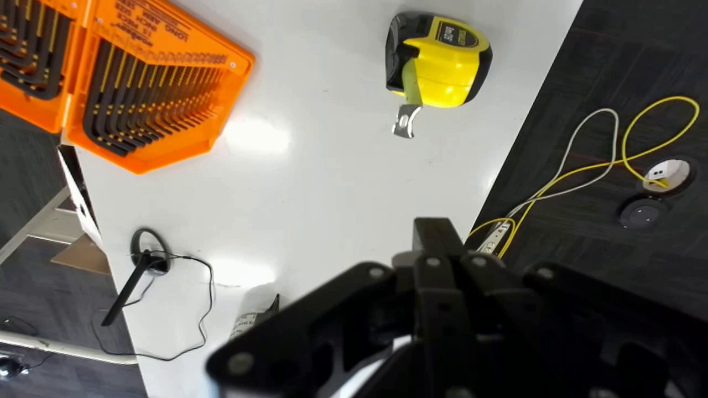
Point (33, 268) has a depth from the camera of 216.8 cm.
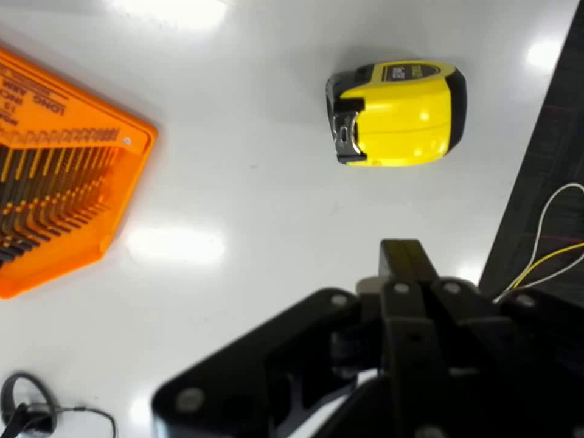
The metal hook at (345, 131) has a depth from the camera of 24.3 cm.
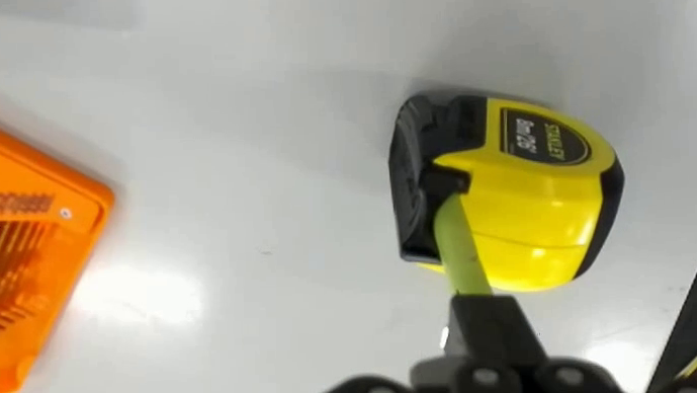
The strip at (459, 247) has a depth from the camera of 22.1 cm.
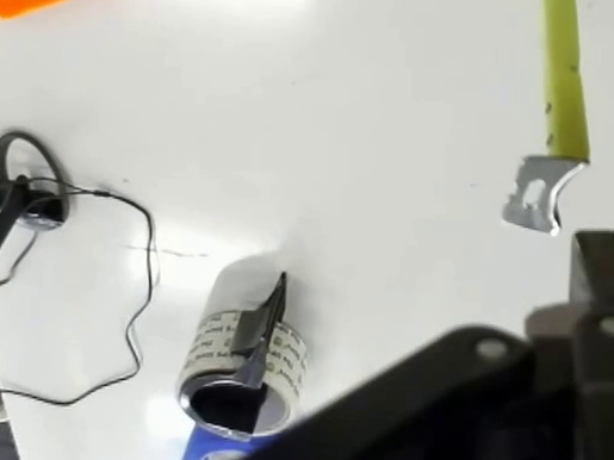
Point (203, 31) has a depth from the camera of 50.3 cm.
